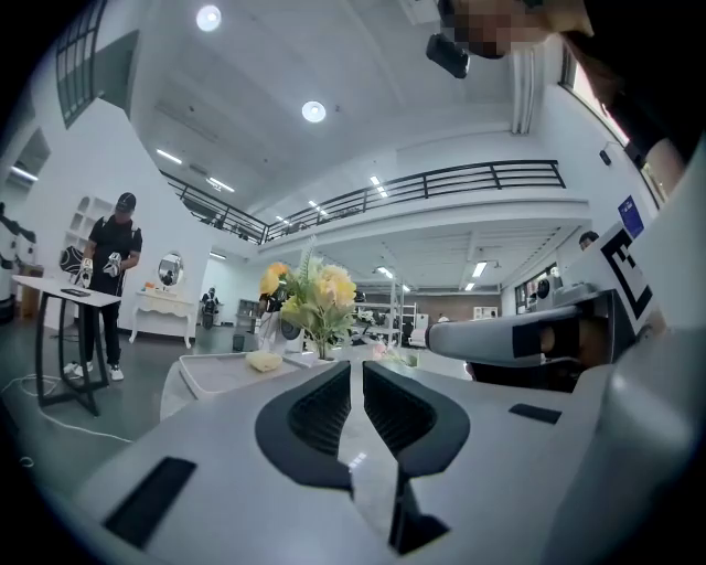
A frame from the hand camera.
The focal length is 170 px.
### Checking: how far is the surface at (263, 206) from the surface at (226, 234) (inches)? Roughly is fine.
It comes to 140 inches.

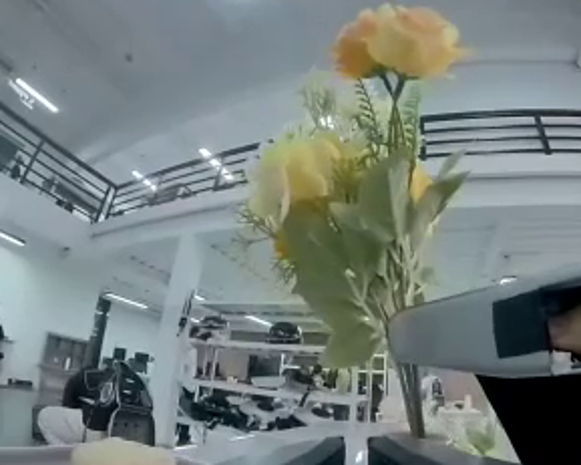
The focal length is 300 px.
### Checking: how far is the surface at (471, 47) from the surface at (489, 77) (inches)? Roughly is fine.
It comes to 19 inches.

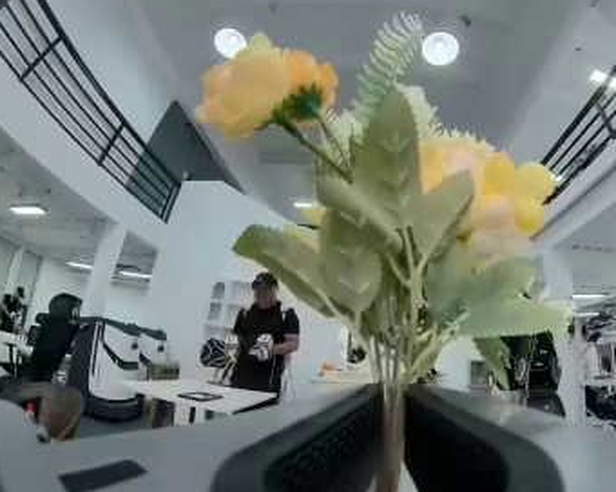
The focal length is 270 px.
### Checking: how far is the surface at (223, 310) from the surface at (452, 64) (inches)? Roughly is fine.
It comes to 208 inches.

